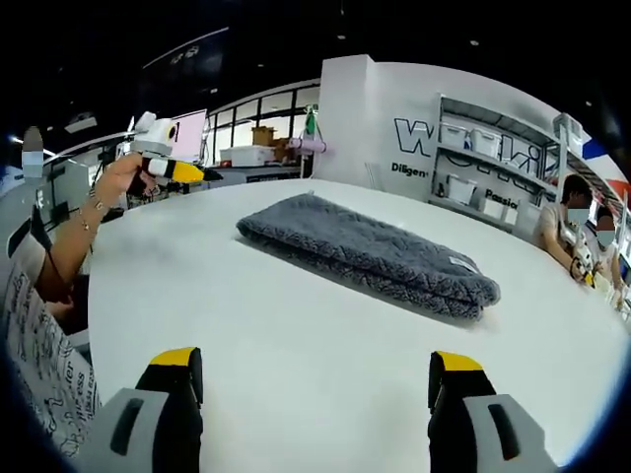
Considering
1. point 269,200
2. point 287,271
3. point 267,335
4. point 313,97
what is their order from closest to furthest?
point 267,335 → point 287,271 → point 269,200 → point 313,97

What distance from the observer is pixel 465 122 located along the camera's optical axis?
1.669 metres

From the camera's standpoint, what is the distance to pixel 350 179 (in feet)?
8.881

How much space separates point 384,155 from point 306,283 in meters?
2.764

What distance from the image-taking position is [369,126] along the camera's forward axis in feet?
7.633

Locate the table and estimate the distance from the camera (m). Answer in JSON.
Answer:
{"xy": [297, 335], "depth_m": 0.165}

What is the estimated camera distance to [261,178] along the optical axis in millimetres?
2381

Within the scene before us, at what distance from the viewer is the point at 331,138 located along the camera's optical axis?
8.508 ft

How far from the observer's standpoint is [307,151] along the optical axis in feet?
7.768

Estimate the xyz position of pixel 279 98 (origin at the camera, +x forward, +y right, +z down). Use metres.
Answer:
(3.446, -0.760, -3.258)

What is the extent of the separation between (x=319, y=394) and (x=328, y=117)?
10.202ft

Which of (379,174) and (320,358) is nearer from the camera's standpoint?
(320,358)

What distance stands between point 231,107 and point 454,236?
6111 mm

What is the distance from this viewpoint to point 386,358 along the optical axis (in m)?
0.147

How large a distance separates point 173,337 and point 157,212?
0.513 meters

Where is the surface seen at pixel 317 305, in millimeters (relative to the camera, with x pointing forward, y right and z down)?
(202, 2, 53)

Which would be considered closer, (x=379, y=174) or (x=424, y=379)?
(x=424, y=379)

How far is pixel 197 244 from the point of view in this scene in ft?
0.991

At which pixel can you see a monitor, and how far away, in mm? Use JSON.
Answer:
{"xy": [189, 133], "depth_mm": 704}
